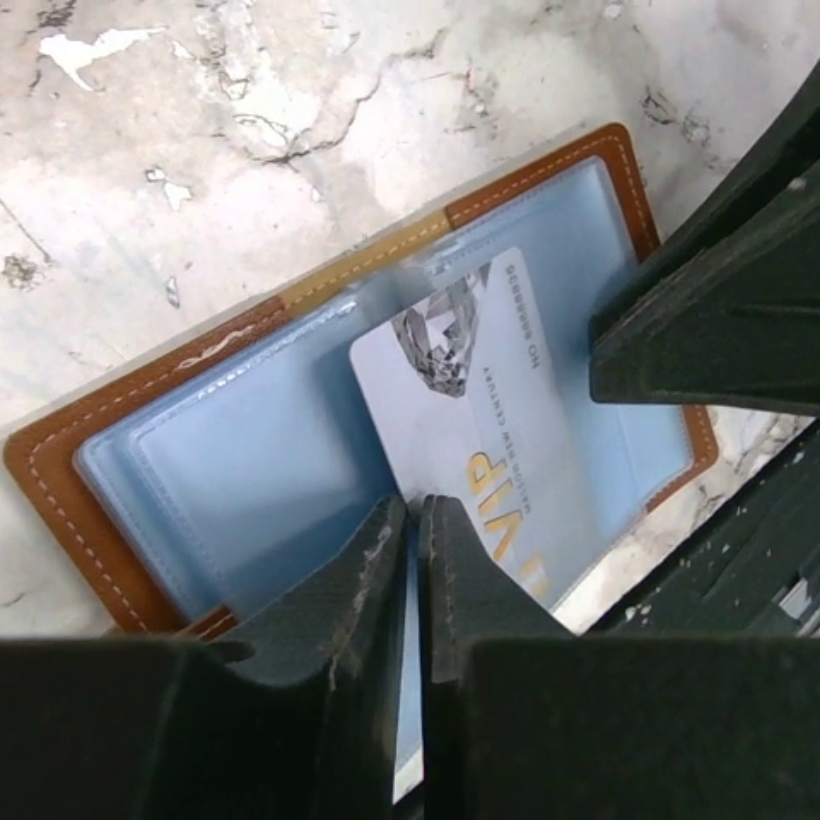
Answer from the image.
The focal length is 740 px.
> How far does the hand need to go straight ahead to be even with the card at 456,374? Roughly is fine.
roughly 0.03 m
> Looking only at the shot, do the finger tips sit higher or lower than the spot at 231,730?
higher
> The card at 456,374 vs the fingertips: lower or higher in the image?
higher
